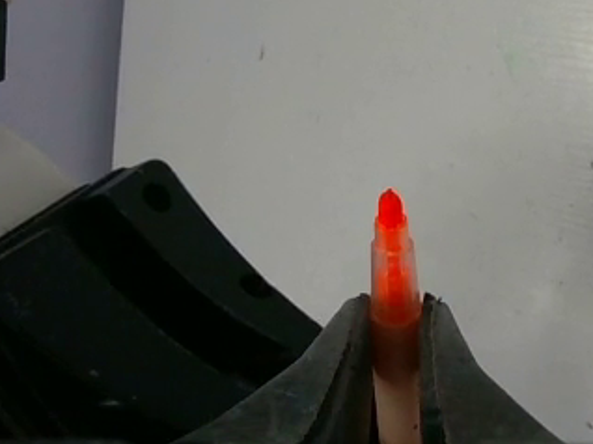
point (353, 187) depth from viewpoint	0.466 meters.
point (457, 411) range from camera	0.087 meters.
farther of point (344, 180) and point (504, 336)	Point (344, 180).
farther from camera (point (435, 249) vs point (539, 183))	Point (435, 249).
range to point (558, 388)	0.351 meters.
